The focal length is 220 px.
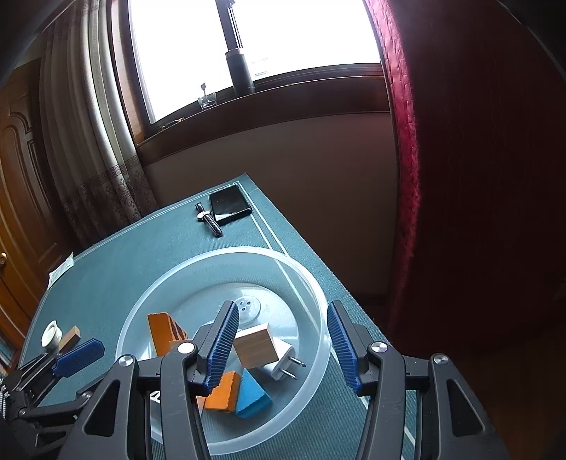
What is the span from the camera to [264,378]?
16.1 centimetres

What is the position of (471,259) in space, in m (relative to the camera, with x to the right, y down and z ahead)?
(0.396, 0.022, 0.338)

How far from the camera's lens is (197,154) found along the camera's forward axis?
0.708 meters

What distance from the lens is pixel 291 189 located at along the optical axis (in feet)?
2.332

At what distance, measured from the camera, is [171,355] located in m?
0.069

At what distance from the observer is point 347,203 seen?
0.684 m

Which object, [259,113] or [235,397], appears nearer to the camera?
[235,397]

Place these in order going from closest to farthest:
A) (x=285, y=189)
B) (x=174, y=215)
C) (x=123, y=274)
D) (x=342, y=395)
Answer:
(x=342, y=395)
(x=123, y=274)
(x=174, y=215)
(x=285, y=189)

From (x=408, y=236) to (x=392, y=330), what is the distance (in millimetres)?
324

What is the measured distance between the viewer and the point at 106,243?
47.1 cm

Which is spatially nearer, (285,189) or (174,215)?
(174,215)

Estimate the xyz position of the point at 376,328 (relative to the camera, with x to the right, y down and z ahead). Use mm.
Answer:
(84, 72, 176)

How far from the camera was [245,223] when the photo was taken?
1.227ft

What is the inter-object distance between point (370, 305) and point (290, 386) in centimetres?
82.3

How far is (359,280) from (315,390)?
0.801 m

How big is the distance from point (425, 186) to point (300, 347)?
0.354m

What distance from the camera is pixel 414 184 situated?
0.365m

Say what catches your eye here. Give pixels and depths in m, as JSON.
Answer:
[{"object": "white plug adapter", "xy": [281, 360], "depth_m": 0.152}, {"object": "blue wedge", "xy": [253, 393], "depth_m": 0.128}]
